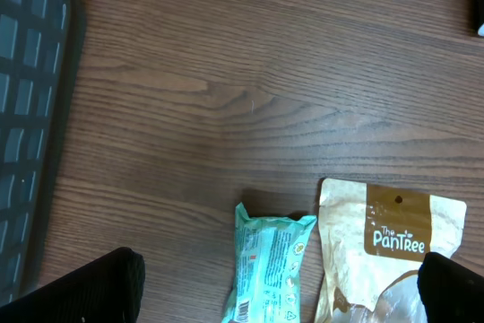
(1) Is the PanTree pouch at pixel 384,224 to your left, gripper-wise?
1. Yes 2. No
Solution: 2
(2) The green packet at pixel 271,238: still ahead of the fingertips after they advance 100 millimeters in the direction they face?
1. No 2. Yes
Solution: 2
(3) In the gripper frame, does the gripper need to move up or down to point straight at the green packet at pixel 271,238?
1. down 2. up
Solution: 1
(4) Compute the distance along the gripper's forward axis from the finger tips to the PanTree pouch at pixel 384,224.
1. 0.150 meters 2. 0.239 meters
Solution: 1
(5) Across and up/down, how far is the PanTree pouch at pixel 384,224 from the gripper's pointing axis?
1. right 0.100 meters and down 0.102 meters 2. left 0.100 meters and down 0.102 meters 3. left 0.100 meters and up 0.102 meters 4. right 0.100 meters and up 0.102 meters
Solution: 1
